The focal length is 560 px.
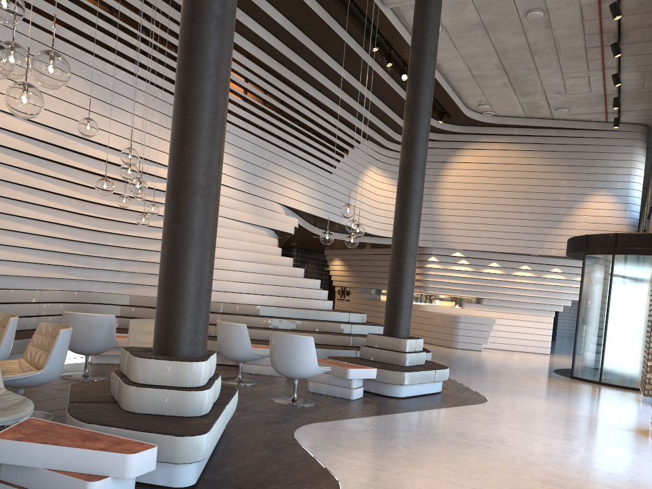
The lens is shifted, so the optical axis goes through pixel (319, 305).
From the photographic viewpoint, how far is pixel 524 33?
10.0m

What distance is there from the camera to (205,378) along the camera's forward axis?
3.79m

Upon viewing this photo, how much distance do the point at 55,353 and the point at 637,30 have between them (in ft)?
34.1

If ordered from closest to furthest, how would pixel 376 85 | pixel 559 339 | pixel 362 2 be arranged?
pixel 362 2 → pixel 376 85 → pixel 559 339

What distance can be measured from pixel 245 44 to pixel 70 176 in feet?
13.7

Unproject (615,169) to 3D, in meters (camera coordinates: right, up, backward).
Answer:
(7.49, 3.45, -14.22)

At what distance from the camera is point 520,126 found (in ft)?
47.7

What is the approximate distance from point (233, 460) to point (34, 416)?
1840 millimetres

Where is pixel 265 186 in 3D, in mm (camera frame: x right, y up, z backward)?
(-1015, 2239, -10617)

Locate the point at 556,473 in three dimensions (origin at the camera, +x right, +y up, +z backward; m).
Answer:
(1.85, -1.31, -4.38)

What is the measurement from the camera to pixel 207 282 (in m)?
3.92

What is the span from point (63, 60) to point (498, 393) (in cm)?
716

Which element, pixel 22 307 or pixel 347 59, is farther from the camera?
pixel 347 59

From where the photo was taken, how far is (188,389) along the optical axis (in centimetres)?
365

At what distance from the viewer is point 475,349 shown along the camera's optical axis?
50.0 ft

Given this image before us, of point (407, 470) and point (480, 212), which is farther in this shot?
point (480, 212)

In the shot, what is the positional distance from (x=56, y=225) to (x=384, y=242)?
994cm

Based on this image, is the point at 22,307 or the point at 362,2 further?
the point at 362,2

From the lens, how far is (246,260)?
966cm

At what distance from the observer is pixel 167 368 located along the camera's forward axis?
3.65m

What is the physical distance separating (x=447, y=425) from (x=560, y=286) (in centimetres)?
1159

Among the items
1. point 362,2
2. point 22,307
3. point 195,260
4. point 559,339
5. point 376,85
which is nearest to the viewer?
point 195,260

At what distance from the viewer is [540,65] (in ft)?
36.9
